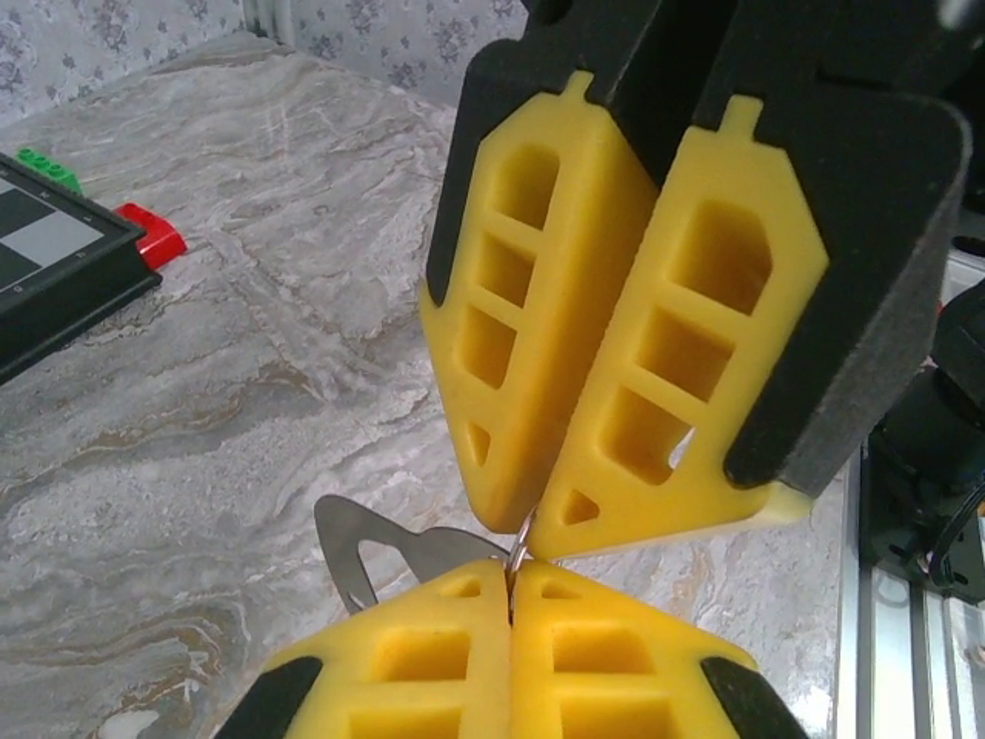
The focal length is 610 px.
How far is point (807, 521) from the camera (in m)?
0.369
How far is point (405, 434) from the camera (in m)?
0.367
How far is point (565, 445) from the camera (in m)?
0.082
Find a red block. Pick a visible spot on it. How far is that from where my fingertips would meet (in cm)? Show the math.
Where the fingertips would meet: pixel (508, 597), depth ≈ 9.3 cm
Red block: pixel (151, 234), depth ≈ 41.9 cm
Forward = object depth - fingertip depth = 41.9 - 9.3 = 32.6 cm
Right of the fingertips ≈ -24.5 cm
Down from the fingertips ≈ -13.0 cm
Straight-line distance = √(forward² + right² + down²) = √(32.6² + (-24.5)² + (-13.0)²) = 42.8 cm
